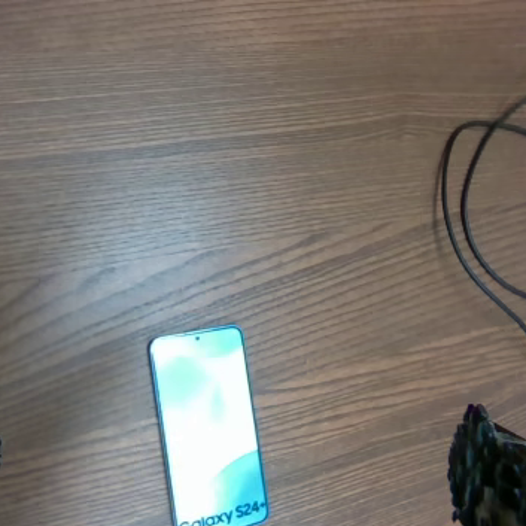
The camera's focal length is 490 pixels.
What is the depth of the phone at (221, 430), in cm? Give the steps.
True span ~ 7.4 cm
Edges: (163, 439), (256, 426)
Span in pixels = sqrt((256 - 163)**2 + (439 - 426)**2) = 94 px
Distance from the camera = focal length * true span / span in pixels = 490 * 7.4 / 94 = 38.6 cm
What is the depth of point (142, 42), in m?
0.400
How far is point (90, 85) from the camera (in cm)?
38.3
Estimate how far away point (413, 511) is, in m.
0.436
